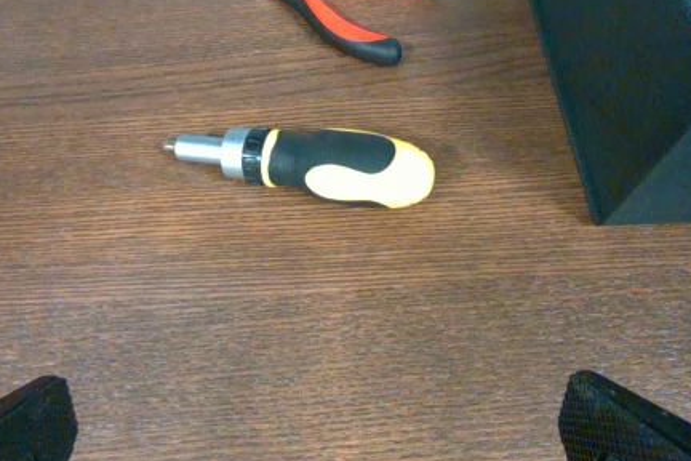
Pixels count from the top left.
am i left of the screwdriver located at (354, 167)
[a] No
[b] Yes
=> [b]
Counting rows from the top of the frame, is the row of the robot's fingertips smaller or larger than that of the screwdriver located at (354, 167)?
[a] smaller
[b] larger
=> [b]
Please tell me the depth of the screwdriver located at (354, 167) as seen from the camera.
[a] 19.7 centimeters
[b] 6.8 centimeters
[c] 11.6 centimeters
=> [a]
